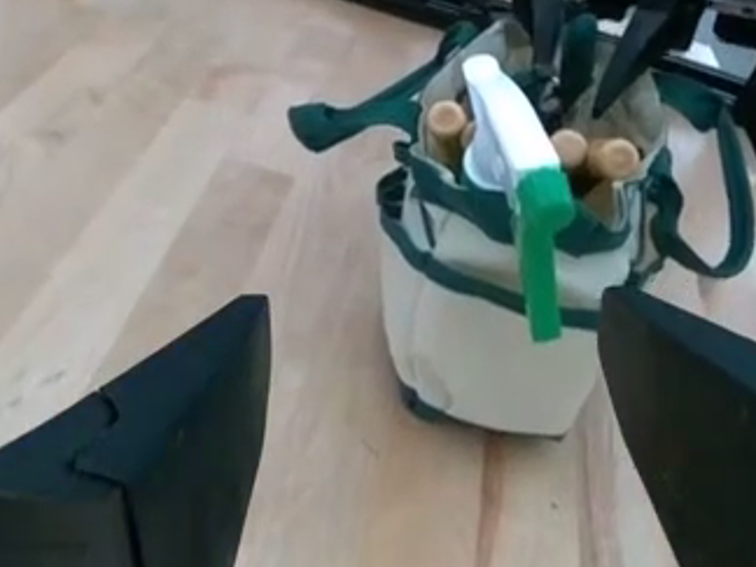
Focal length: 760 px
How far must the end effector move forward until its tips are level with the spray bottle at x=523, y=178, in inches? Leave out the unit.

5

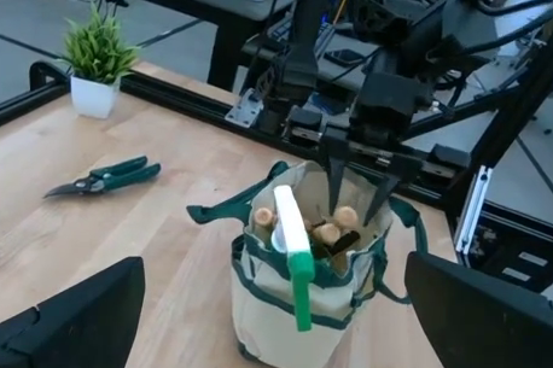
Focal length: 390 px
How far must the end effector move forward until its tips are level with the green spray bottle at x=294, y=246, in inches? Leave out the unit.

5

